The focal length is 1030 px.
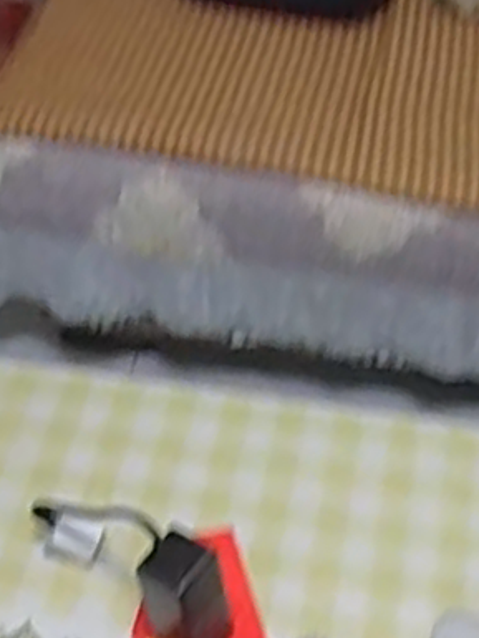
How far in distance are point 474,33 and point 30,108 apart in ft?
2.334

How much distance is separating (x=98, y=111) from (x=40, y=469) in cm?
67.9

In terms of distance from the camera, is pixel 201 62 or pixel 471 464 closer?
pixel 471 464

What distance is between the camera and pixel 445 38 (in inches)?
66.20

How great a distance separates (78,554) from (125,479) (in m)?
0.107

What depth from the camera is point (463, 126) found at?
1.545 meters

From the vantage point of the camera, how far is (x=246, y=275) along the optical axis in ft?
4.886

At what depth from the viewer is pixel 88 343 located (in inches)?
69.47

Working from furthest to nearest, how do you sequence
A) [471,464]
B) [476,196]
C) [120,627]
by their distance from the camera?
[476,196] → [471,464] → [120,627]

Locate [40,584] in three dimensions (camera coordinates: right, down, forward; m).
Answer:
(-0.183, 0.244, 0.938)

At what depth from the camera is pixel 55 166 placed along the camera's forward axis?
1.469 metres

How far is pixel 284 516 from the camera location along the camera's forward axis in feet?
3.217

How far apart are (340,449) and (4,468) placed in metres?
0.339

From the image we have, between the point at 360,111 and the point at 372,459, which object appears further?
the point at 360,111

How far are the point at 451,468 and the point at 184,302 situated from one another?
635 millimetres

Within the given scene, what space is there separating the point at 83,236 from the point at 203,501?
0.607 metres

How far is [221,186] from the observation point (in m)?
1.443

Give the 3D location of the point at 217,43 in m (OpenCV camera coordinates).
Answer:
(-0.033, -0.430, 1.666)

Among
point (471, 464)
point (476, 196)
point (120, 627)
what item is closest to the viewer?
point (120, 627)

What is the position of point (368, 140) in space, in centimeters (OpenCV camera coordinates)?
(18.4, -25.2, 148.7)

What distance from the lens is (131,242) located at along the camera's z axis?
1.473 m

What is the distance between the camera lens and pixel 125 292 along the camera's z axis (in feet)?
5.098

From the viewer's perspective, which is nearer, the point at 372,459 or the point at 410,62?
the point at 372,459
